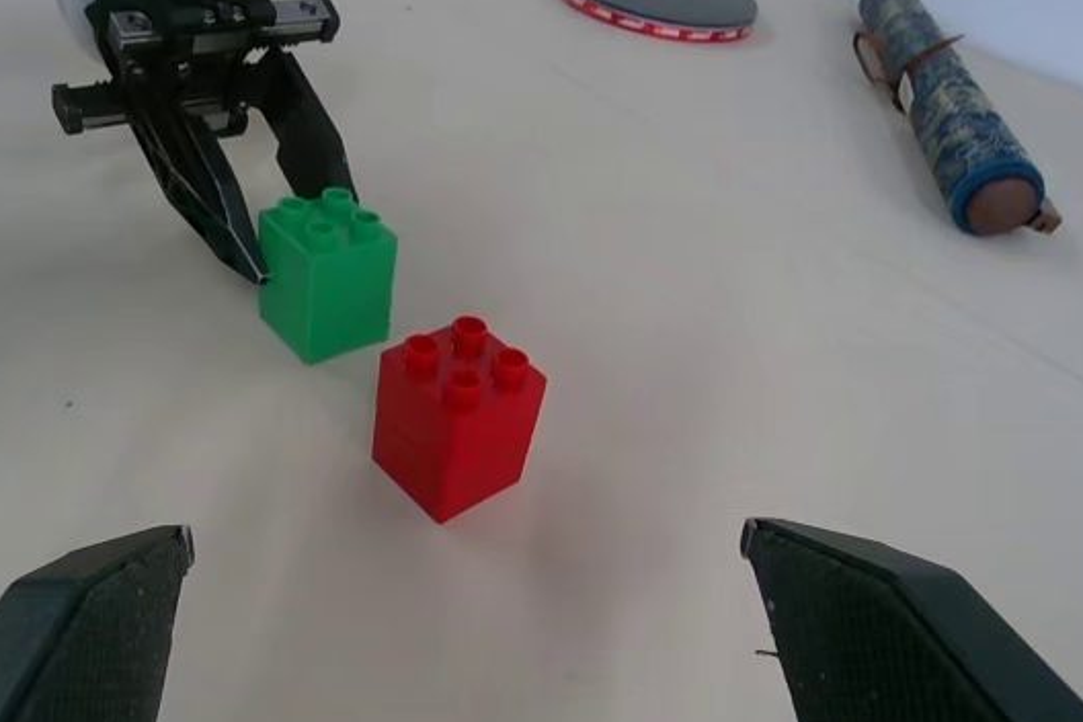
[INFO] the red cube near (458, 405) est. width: 2.0 inches
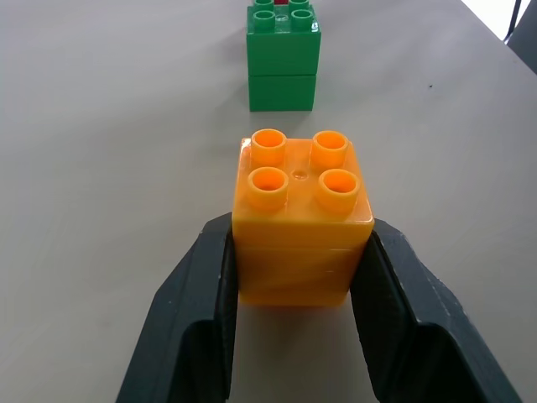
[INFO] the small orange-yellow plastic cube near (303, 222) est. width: 1.2 inches
